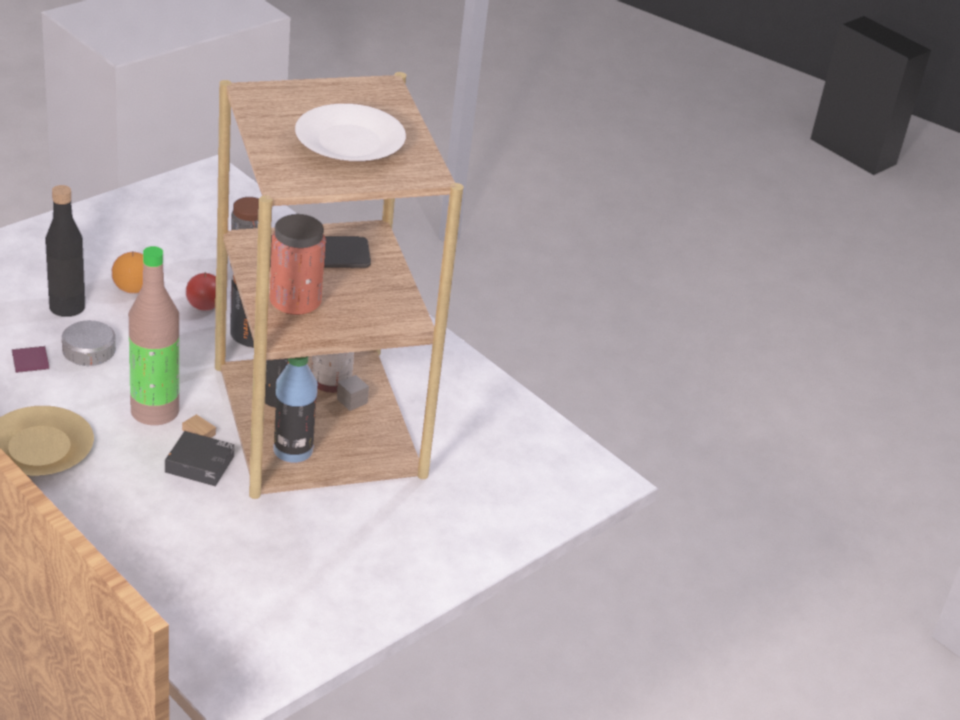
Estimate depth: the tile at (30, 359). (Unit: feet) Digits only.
8.9
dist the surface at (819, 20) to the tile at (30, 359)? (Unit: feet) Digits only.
11.4
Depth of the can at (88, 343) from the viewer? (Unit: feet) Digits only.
8.9
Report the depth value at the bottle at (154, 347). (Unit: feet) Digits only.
8.3
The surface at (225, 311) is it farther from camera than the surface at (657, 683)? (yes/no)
No.
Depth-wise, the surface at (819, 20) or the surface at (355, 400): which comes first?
surface at (355, 400)
